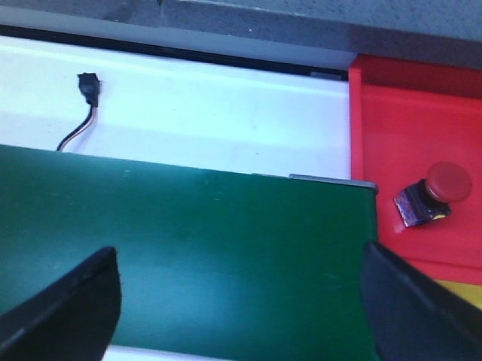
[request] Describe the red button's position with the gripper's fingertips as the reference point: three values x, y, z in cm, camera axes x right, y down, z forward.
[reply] (17.7, -2.1, 20.4)
